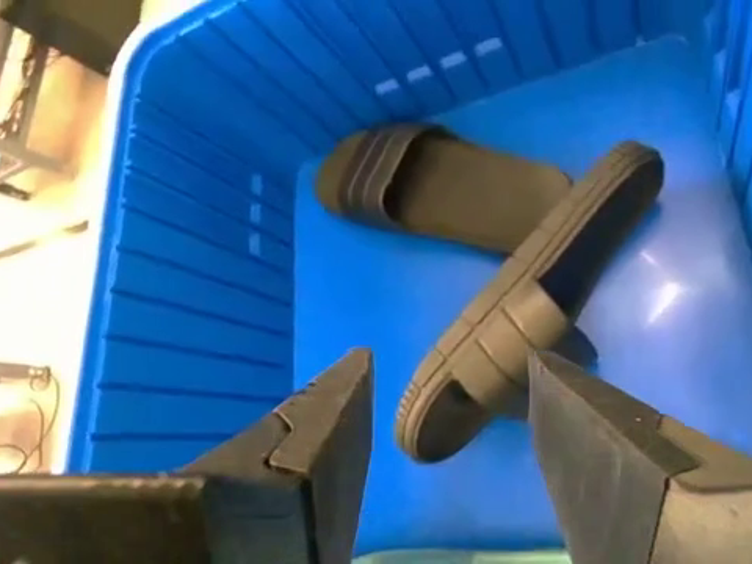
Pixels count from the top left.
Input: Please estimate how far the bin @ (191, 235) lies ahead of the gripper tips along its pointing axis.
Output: Approximately 0.295 m
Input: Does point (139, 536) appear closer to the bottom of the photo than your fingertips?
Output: Yes
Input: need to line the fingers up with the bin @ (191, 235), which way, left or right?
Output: Left
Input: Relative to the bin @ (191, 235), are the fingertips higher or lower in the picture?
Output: Lower
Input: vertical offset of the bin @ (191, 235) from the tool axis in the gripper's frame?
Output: 0.044 m down
